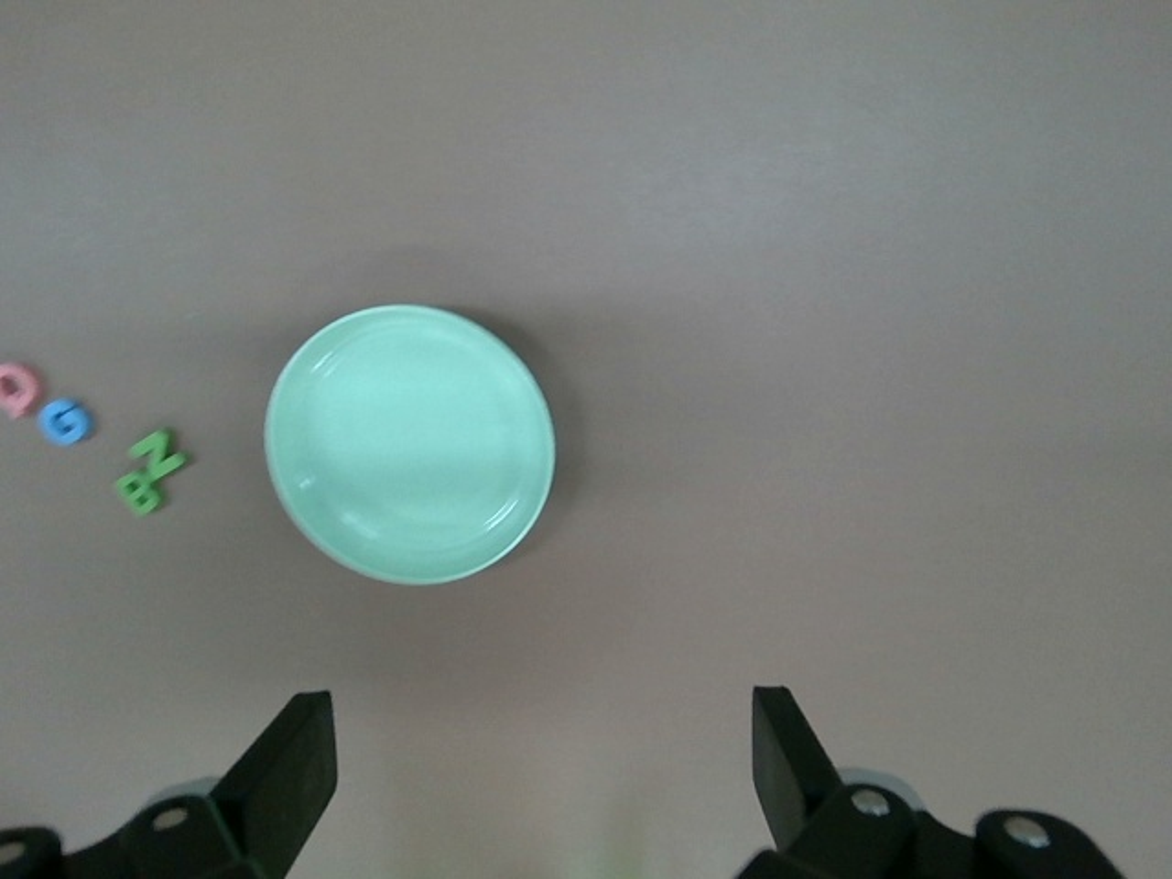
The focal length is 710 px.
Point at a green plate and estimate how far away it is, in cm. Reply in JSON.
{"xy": [409, 429], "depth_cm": 50.7}
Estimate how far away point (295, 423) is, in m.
0.498
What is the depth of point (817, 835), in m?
0.097
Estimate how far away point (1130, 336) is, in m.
0.476
